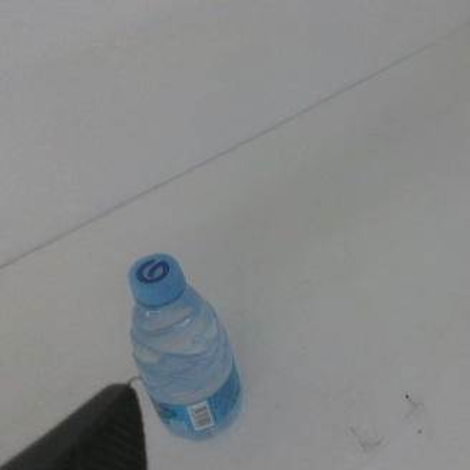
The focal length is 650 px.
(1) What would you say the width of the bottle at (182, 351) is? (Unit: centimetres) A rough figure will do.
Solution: 6
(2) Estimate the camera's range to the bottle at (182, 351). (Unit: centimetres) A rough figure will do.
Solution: 41
